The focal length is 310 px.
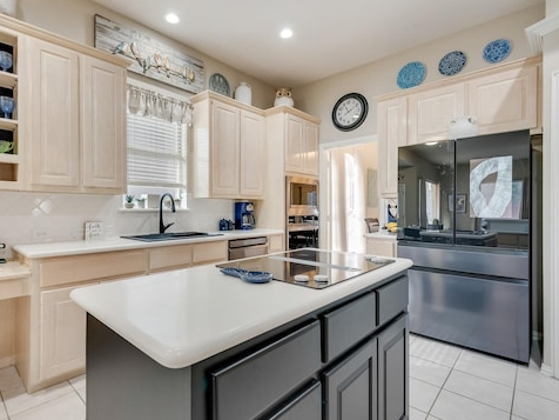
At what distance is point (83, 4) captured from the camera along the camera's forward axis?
2.67 metres

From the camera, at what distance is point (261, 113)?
4.15 m

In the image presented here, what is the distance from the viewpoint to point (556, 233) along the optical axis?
2.48 metres

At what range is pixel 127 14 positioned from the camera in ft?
9.61

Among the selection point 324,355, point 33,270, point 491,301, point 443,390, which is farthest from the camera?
point 491,301

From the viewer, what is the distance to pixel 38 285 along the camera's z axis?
1.88 meters

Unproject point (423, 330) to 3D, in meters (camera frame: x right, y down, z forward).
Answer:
(1.29, 1.09, 3.05)

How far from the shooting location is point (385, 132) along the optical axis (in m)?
3.64

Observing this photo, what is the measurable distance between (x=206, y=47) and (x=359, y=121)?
216 cm

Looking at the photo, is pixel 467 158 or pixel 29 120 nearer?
pixel 29 120

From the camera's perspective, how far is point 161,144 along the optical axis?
3290 mm

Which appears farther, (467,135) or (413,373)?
(467,135)

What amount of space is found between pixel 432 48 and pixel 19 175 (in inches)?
168

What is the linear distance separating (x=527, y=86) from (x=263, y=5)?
2409 millimetres

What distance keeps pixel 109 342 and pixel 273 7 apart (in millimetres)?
3125

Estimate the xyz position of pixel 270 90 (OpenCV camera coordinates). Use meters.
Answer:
(-0.16, -1.86, 4.85)

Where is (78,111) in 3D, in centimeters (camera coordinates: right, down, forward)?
(-161, -79, 233)

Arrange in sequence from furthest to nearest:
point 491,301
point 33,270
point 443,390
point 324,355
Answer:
point 491,301
point 443,390
point 33,270
point 324,355

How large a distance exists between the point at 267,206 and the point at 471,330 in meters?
2.50

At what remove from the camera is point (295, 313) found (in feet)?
3.08

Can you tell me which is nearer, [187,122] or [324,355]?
[324,355]

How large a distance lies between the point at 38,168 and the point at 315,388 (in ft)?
7.64

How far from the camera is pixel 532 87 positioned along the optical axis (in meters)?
2.88
